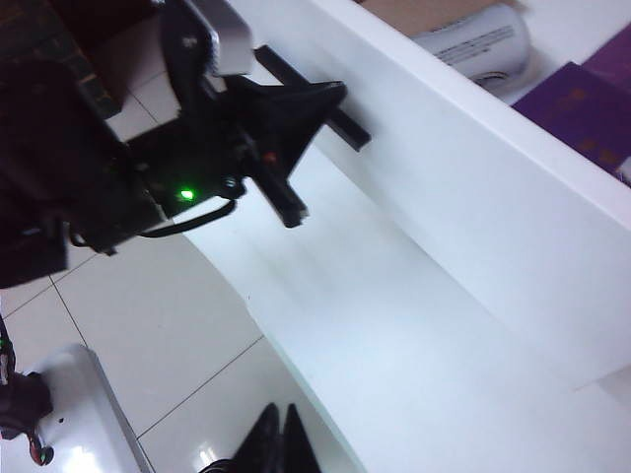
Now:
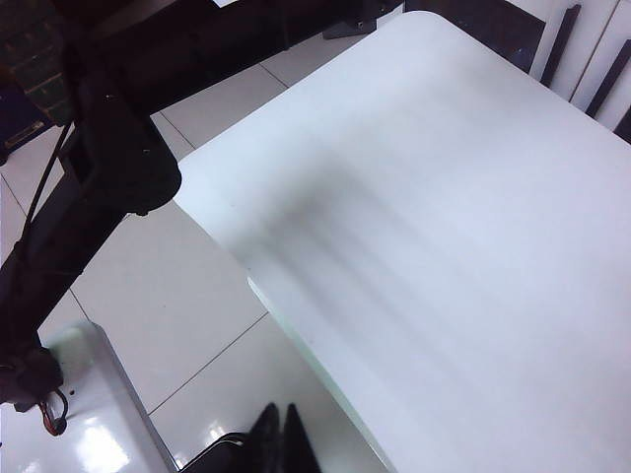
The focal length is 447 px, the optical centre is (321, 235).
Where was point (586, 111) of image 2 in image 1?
hidden
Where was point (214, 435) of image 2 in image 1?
[204, 457]
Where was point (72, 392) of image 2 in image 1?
[61, 420]
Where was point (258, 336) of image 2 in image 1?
[253, 360]
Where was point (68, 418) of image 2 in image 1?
[55, 447]
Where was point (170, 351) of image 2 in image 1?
[162, 372]
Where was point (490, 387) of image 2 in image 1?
[490, 431]
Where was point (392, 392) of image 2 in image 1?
[390, 432]
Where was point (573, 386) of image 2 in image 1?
[575, 432]
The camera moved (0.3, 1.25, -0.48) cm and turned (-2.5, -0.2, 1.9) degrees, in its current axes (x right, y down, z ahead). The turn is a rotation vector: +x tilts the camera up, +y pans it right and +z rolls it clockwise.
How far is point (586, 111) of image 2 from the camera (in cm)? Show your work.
Match in image 1: hidden, so can't triangulate
Estimated depth ≈ 60.0 cm
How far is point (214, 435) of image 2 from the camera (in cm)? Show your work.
Match in image 1: (204, 457)
Lens distortion: small
With the camera's turn undone = (204, 457) rotated by (2.5, 0.2, -1.9) degrees = (215, 437)
Parallax in y = 437 - 435 = 2 px, too small to triangulate
Estimated depth ≈ 120.6 cm
